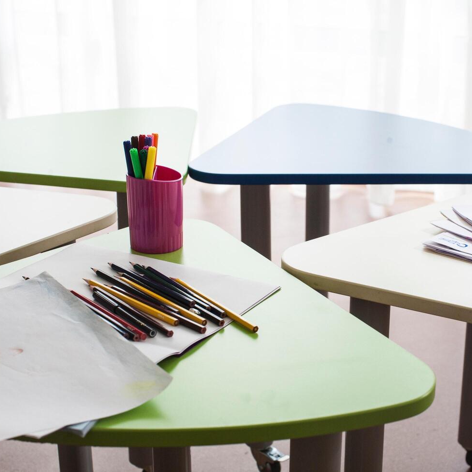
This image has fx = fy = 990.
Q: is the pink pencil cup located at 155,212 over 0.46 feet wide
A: No.
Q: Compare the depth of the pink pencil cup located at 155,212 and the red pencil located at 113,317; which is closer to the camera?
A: The red pencil.
